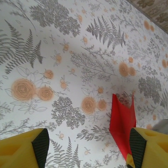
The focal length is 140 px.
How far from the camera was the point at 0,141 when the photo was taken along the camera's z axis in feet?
0.234

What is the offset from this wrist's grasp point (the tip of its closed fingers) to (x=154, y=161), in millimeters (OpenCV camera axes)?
(28, 0, -34)

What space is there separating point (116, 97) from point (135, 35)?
25.5 centimetres

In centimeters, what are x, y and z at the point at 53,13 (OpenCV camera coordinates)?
(-7.0, -15.9, 30.7)

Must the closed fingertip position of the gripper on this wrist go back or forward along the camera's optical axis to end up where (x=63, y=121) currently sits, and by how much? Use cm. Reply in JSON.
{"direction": "forward", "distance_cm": 18.8}

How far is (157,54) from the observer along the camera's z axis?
56.2 centimetres

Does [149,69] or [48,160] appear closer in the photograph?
[48,160]

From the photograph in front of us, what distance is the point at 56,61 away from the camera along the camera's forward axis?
294 millimetres

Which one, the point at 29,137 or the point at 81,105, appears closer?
the point at 29,137

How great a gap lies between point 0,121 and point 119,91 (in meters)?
0.295

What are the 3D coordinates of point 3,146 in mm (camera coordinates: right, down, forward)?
(-41, 32, 69)

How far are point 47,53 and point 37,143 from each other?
0.235 meters

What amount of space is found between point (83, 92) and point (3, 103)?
0.163m

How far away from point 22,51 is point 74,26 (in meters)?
0.145

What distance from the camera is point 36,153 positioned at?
0.238ft

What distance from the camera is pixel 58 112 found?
278 mm

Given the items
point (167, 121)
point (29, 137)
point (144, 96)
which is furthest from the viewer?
point (144, 96)

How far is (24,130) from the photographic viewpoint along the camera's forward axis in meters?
0.238

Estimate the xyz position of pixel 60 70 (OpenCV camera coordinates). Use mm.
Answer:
(-50, -30, 296)

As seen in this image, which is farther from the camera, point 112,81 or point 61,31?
point 112,81

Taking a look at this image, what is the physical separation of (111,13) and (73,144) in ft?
1.284

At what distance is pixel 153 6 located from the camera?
54.6cm

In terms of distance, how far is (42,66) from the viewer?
0.274 metres

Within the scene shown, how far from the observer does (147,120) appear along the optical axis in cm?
44.7

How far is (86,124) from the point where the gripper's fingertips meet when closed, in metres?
0.226

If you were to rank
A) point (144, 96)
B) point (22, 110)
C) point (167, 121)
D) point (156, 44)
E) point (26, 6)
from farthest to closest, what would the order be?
point (156, 44) > point (144, 96) > point (26, 6) > point (22, 110) > point (167, 121)

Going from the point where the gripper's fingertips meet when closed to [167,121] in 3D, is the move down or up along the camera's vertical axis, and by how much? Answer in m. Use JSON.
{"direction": "down", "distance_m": 0.026}
